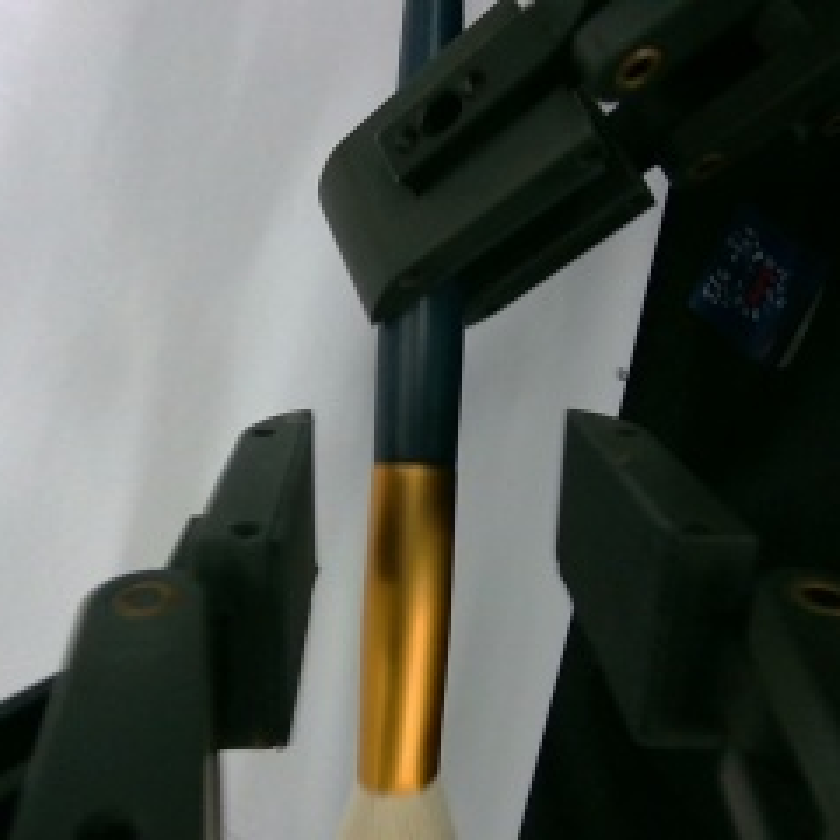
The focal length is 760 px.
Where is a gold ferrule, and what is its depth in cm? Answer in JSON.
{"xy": [411, 551], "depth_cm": 9.4}
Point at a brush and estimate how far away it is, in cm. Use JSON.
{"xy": [411, 435], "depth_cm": 9.3}
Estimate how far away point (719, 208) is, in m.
0.21
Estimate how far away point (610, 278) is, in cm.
20.3
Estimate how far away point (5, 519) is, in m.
0.16
